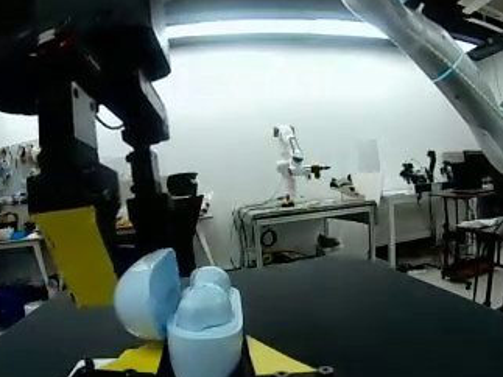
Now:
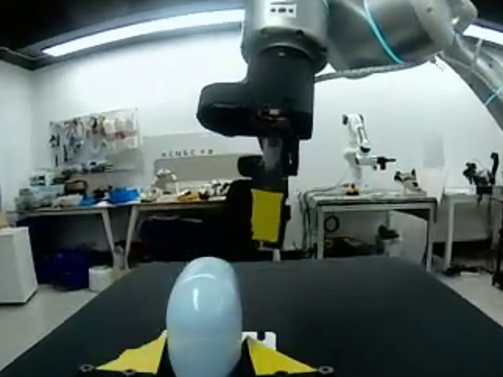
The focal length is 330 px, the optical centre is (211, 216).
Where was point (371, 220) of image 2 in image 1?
[309, 230]
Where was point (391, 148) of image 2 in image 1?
[325, 157]
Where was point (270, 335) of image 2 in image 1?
hidden
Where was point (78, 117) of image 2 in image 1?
[7, 146]
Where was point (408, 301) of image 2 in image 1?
[371, 297]
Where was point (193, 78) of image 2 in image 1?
hidden
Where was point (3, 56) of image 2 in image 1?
out of view
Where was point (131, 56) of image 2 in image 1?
hidden
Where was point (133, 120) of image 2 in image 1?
hidden
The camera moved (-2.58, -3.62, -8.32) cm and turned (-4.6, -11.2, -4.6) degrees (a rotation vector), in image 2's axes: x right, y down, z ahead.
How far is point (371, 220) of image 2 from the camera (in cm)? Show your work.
Match in image 1: (309, 230)
Lens distortion: too large to triangulate
Depth ≈ 294.7 cm
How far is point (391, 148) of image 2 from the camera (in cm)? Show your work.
Match in image 1: (325, 157)
Lens distortion: too large to triangulate
Depth ≈ 280.9 cm
